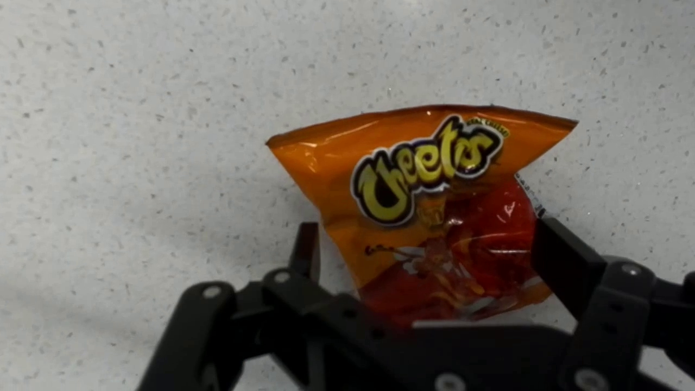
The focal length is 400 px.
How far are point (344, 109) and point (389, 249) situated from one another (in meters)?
0.069

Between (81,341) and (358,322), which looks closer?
(358,322)

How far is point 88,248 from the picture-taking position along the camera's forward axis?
19.7 centimetres

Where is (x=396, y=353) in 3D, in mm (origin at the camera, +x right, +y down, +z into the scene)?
(9, 32, 78)

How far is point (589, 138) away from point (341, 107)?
5.00 inches

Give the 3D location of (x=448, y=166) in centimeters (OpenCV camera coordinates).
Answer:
(3.7, -0.9, 15.3)

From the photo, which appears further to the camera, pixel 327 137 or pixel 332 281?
pixel 332 281

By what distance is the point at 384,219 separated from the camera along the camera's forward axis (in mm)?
174

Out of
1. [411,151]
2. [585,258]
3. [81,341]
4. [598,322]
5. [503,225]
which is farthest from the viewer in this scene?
[81,341]

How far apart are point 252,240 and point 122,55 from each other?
102 mm

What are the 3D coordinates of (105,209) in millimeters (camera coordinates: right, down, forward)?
(-119, 9, 192)

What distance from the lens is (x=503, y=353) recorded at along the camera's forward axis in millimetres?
83

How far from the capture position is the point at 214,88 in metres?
0.181

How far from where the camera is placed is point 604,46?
0.620ft

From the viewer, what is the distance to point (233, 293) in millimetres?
109

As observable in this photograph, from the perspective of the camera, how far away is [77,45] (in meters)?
0.172

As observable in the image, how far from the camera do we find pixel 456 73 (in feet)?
0.614

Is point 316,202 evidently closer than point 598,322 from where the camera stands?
No

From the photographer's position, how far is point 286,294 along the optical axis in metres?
0.104

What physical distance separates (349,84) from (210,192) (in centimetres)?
8.5

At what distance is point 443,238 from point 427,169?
0.036m

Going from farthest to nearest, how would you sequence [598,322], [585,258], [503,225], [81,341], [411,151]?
[81,341], [503,225], [411,151], [585,258], [598,322]

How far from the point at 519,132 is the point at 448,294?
7.7cm
